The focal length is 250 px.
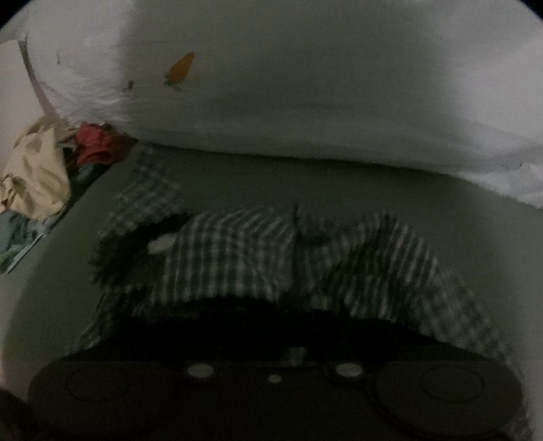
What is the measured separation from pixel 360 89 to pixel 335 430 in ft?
0.840

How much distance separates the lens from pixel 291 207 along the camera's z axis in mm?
276

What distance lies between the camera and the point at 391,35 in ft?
0.511

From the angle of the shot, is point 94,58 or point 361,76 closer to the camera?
point 361,76

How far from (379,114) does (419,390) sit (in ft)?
0.803

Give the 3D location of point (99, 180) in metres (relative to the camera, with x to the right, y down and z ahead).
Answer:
(-0.351, -0.106, 0.398)

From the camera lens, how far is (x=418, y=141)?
0.220 meters

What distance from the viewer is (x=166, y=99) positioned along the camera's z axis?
28.5 cm

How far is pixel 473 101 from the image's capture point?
162mm

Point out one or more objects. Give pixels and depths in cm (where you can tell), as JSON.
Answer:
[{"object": "small white label", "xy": [163, 244]}, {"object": "white quilt", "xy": [305, 85], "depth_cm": 22.3}, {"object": "cream garment", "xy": [34, 176]}, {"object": "plaid shirt", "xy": [238, 258]}, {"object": "red garment", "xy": [93, 146], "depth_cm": 41.1}]

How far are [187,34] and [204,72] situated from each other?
0.189 feet

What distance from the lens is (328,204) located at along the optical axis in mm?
272

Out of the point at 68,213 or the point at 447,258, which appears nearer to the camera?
the point at 447,258

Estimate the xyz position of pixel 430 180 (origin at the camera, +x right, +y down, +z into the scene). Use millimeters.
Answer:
(197, -69, 279)

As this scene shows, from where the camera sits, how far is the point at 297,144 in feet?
0.910

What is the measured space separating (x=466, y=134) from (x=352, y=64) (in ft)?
0.441

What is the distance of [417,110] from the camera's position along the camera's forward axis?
19.8 centimetres
